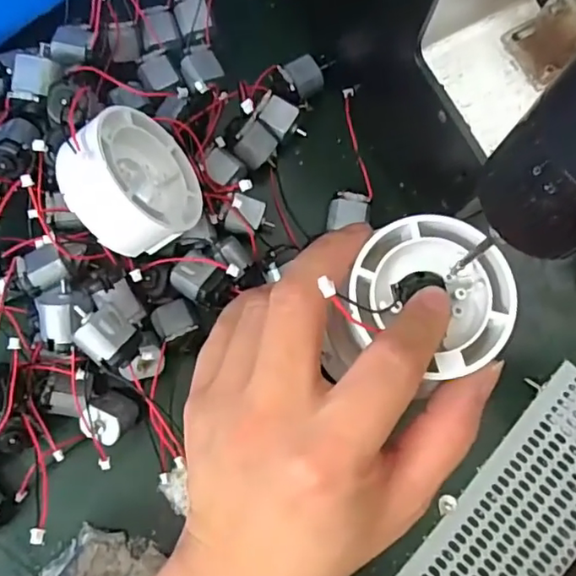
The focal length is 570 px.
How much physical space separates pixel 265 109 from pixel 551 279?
6.25 inches

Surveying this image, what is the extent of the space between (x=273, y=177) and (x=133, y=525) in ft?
0.57

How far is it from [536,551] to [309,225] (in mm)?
177

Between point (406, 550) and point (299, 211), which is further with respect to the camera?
point (299, 211)

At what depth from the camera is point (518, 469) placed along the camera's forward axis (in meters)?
0.26

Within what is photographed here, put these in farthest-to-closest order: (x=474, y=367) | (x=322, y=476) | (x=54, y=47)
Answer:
1. (x=54, y=47)
2. (x=474, y=367)
3. (x=322, y=476)

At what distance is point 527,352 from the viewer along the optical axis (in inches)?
10.47

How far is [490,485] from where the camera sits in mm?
257

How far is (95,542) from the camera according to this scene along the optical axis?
24.3cm

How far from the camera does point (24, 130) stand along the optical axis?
0.771 ft

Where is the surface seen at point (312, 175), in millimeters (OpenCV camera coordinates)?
(12, -57, 283)

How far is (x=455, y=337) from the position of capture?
0.634 ft

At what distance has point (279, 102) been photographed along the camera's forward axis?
270 millimetres

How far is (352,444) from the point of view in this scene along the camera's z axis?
0.16 metres

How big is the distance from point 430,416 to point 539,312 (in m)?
0.12

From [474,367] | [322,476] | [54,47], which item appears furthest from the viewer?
[54,47]

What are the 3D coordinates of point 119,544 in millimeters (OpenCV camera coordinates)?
(-73, 111, 245)

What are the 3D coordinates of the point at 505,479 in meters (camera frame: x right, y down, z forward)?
(0.097, 0.085, 0.257)

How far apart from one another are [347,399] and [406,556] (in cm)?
13.1

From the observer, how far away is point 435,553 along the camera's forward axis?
9.86 inches

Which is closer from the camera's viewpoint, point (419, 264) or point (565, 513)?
point (419, 264)

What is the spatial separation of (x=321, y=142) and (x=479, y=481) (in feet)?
0.58
